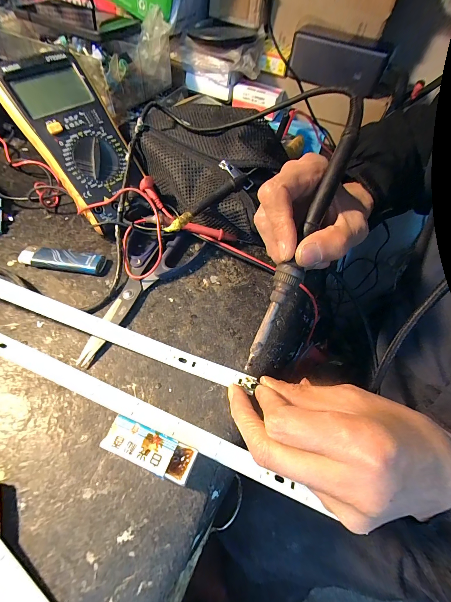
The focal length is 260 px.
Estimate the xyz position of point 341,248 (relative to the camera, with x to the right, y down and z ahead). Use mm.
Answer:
(80, -36, 183)

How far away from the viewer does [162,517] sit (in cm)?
16.7

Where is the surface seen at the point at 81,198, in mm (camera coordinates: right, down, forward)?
(-148, -105, 271)

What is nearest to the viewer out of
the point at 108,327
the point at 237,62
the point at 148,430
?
the point at 148,430

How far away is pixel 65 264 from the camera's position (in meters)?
0.27

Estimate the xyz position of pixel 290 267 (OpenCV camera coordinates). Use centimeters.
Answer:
(4.7, -2.4, 19.3)

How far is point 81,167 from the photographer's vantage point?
27.2 cm

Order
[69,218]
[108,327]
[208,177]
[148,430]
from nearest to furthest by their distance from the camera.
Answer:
[148,430] → [108,327] → [208,177] → [69,218]

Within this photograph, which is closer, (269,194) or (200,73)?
(269,194)

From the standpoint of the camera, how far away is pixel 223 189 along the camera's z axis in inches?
10.20

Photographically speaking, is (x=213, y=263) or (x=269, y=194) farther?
(x=213, y=263)

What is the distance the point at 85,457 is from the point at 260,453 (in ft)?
0.40

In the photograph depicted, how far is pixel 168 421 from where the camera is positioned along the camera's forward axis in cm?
19.7

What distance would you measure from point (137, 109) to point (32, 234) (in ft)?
0.72

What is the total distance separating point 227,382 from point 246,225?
147 mm

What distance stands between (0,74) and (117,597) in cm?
40.5

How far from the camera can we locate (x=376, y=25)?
0.35 metres

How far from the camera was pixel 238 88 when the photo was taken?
39.5cm

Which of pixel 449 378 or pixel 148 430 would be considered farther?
pixel 449 378

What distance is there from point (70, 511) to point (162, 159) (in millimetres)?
313

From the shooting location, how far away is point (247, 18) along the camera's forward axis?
379mm

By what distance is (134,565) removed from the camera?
0.505 ft

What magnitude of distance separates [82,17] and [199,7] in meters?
0.23
